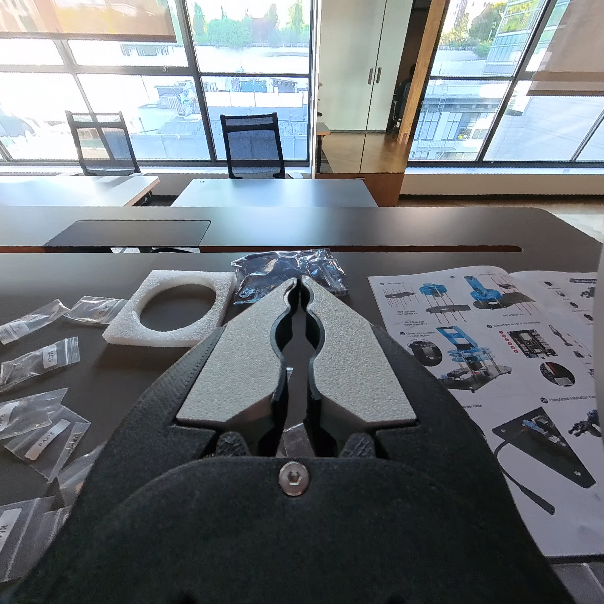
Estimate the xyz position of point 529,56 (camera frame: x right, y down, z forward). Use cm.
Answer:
(229.0, -247.7, 255.4)

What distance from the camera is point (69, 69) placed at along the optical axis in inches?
100.40

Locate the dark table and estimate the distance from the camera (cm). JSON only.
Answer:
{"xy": [81, 287], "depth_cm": 34.0}

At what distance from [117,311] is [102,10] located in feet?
12.023

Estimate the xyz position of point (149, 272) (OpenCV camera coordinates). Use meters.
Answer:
(-0.220, -0.043, 0.366)

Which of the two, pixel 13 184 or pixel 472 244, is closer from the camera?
pixel 472 244

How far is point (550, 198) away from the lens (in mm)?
3320

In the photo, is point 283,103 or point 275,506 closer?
point 275,506

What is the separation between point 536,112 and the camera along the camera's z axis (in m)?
2.893

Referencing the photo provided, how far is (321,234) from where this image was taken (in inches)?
17.83

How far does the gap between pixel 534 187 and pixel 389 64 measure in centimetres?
247.9

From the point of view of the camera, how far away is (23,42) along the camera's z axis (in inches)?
94.75

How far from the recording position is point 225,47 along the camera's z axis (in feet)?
8.158

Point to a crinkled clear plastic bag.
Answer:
[287, 273]

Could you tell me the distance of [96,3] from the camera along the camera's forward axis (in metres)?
2.261

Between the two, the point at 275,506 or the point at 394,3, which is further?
the point at 394,3

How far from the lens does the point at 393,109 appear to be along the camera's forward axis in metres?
2.350

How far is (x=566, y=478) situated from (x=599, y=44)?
168.23 inches

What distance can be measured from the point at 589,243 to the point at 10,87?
4669 mm
